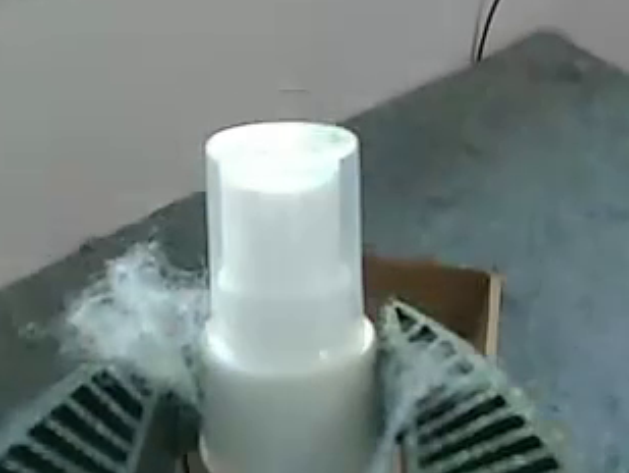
<question>Find the distance between the point at <430, 219> and the point at <627, 333>. (in mm) Reply in plain English.</question>
<answer>Looks like 154 mm.</answer>
<question>If I drew a straight line from the point at <84, 76> to the point at <281, 235>, how long would it be? (in mm) Reply in plain English.</question>
<answer>About 501 mm apart.</answer>
<question>For this image, is the camera closer to the point at <84, 76> or not, when compared with the point at <229, 402>? Answer yes or no.</question>
<answer>no</answer>
